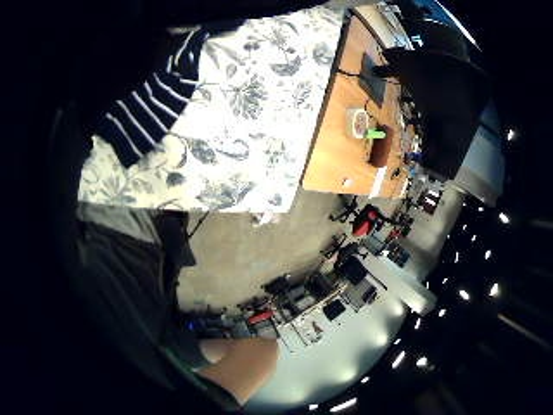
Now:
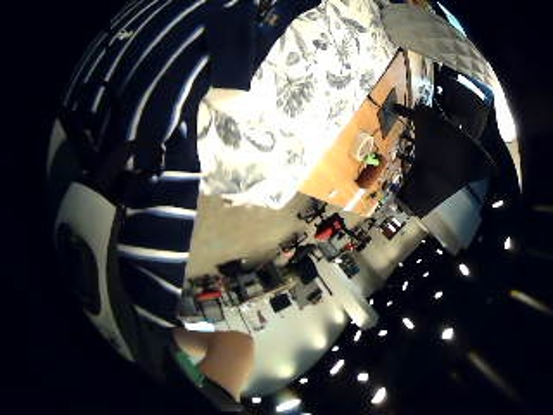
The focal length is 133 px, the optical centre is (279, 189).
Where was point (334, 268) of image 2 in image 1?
[383, 261]
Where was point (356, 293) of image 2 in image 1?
[410, 279]
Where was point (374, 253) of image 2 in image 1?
[420, 233]
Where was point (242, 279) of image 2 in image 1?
[291, 294]
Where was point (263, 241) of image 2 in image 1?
[303, 252]
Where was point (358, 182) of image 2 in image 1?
[372, 162]
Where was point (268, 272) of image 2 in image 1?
[317, 282]
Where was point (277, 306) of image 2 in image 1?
[331, 314]
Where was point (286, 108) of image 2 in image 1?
[244, 113]
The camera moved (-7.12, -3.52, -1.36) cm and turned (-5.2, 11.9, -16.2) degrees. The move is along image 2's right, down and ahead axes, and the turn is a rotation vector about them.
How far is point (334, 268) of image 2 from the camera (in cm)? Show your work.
Match in image 1: (383, 261)
Lens distortion: too large to triangulate
Depth by eye ≈ 471.5 cm
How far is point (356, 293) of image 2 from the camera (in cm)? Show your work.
Match in image 1: (410, 279)
Lens distortion: too large to triangulate
Depth by eye ≈ 420.7 cm
